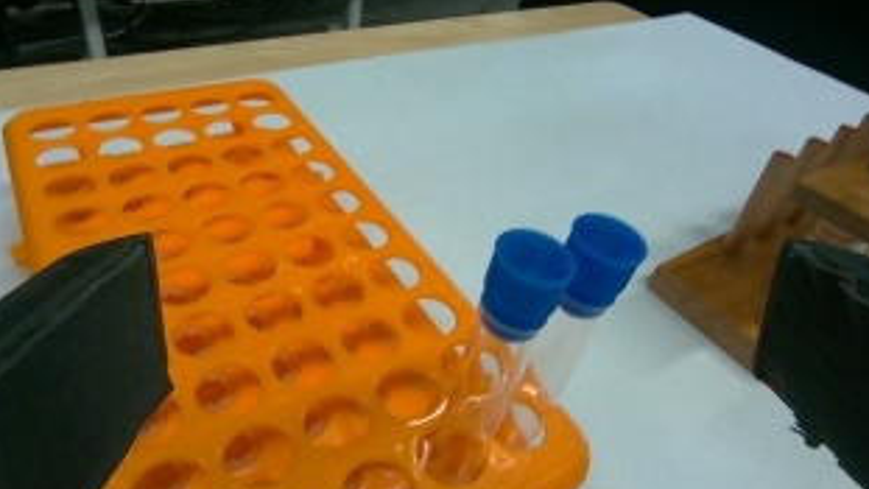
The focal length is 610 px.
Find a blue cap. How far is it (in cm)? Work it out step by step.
Pixel: (532, 266)
Endpoints: (496, 334), (545, 236)
Size in the image = √((545 - 496)² + (334 - 236)²) = 110 px
Physical size ≈ 2.2 cm
Depth = focal length · physical size / size in the image = 610 · 2.2 / 110 = 12.2 cm
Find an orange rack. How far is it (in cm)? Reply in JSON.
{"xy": [272, 479], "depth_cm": 15.5}
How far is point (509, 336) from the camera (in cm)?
12.4
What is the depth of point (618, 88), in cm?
48.0
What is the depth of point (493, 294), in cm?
11.9
